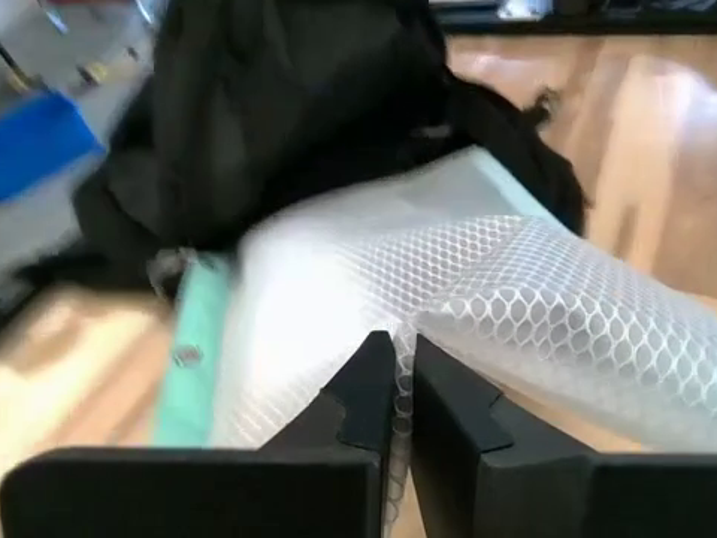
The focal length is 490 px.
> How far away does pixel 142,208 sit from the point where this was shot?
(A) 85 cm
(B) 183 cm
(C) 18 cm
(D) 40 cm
D
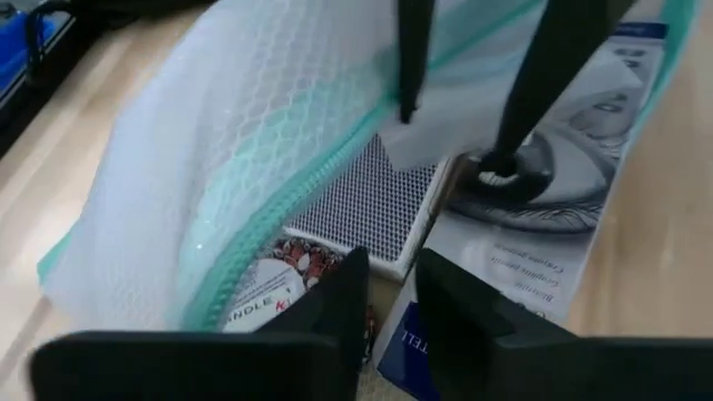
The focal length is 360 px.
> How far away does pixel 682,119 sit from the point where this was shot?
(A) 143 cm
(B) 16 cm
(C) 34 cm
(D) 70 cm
B
